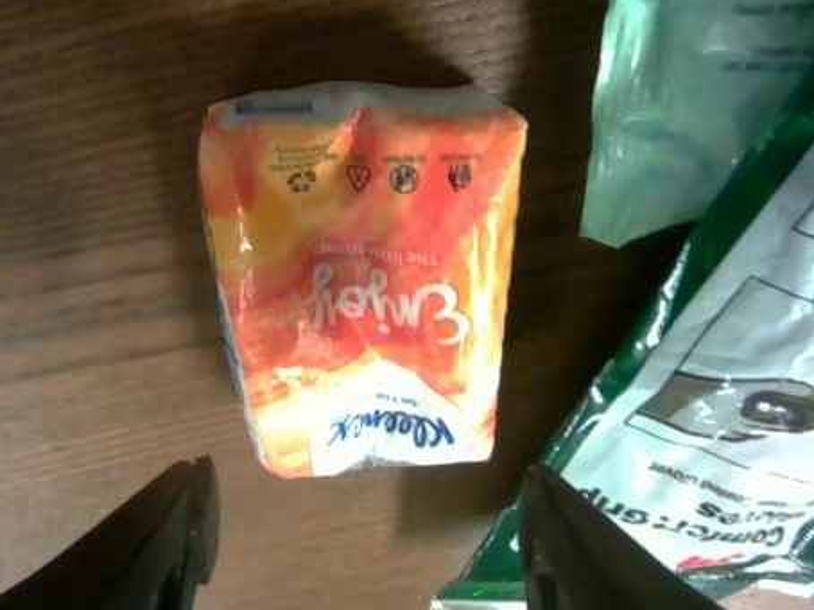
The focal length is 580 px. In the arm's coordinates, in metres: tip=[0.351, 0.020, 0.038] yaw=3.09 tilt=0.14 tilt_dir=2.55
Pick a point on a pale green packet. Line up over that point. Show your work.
Pale green packet: at (719, 27)
Spot straight below the gripper: (342, 429)
Offset right in the picture ≈ 0.059 m
Offset up in the picture ≈ 0.068 m
Picture right, in the arm's axes = (cos(yaw), sin(yaw)) = (cos(3.09), sin(3.09)) = (-0.999, 0.052)
Picture up, in the arm's axes = (-sin(yaw), cos(yaw)) = (-0.052, -0.999)
Move = offset right · picture right + offset up · picture up = 0.059 · (-0.999, 0.052) + 0.068 · (-0.052, -0.999) = (-0.062, -0.065) m
New position = tip + move = (0.351, 0.020) + (-0.062, -0.065) = (0.289, -0.045) m
Distance to move = √((-0.062)² + (-0.065)²) = 0.090 m
Already lined up (within 0.02 m)? 0.090 ≥ 0.02, so no
